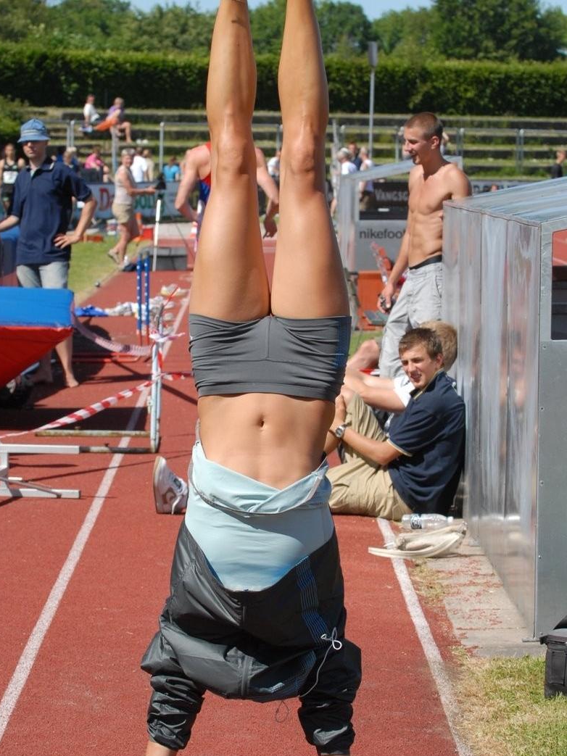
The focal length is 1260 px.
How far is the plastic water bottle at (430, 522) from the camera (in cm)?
774.6
